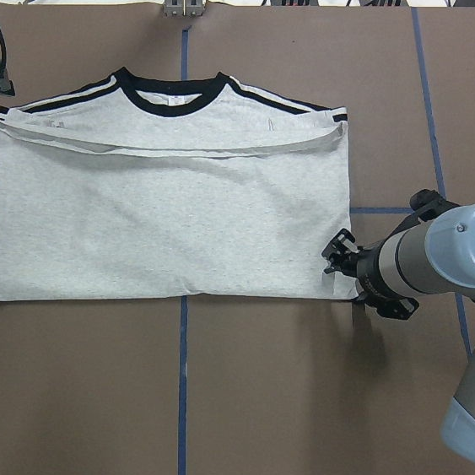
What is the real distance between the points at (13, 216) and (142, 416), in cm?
34.8
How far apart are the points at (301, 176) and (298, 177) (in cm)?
0.6
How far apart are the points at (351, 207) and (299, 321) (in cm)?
19.6
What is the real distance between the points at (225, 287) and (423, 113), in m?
0.458
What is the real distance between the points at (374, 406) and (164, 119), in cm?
54.1
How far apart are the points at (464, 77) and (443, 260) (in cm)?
59.4
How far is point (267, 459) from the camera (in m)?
0.769
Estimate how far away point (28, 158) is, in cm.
89.9
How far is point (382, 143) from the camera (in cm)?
94.2
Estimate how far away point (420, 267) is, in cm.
57.9
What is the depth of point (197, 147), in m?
0.917
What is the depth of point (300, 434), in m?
0.786
